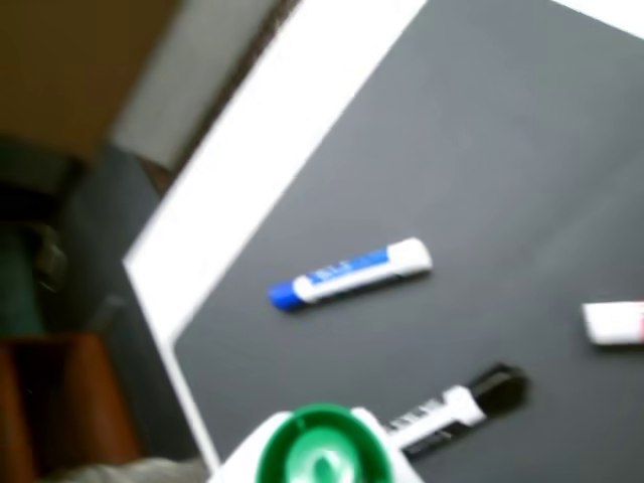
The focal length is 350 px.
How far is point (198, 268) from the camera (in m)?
0.353
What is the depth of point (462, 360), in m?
0.204
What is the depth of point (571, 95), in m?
0.191
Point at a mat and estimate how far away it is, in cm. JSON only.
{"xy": [482, 151], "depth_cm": 21.4}
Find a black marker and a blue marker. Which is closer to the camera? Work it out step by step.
Black marker: at (458, 409), depth ≈ 18.8 cm
Blue marker: at (348, 275), depth ≈ 23.8 cm
Compare the depths: 18.8 < 23.8
Answer: black marker
